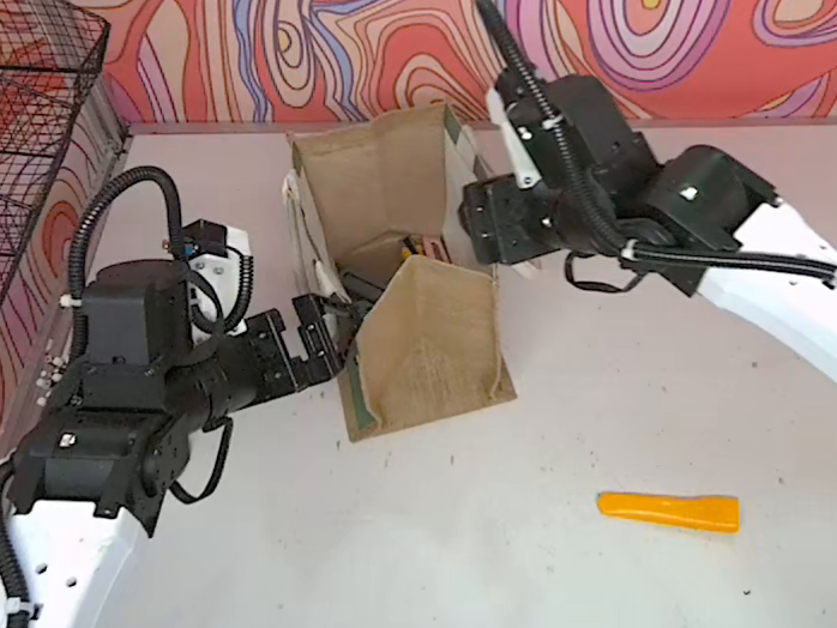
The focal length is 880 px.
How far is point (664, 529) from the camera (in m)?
0.882
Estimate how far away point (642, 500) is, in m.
0.892
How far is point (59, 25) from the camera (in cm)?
86.7
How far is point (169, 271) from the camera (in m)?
0.580
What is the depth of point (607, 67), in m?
1.199
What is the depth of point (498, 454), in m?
0.934
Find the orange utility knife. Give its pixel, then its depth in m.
(684, 512), 0.881 m
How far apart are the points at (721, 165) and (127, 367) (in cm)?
39.1
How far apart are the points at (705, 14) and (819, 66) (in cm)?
18.8
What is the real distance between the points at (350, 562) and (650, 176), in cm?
54.4
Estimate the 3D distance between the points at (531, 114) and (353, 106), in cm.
72.7
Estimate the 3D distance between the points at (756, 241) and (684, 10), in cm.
68.2
